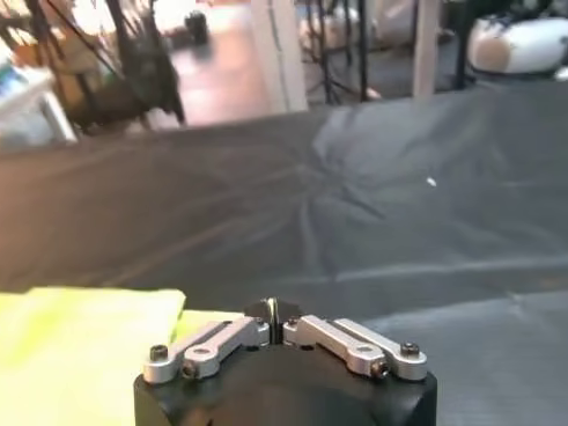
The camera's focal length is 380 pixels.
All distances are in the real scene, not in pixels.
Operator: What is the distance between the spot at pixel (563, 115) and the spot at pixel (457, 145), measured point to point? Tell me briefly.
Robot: It comes to 110 millimeters.
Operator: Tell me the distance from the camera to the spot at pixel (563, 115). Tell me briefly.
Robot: The camera is 390 millimeters from the spot at pixel (563, 115).
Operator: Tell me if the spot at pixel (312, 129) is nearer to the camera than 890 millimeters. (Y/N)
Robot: Y
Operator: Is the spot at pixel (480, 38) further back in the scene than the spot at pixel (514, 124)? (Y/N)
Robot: Y
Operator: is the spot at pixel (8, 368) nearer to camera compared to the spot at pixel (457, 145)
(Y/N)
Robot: Y
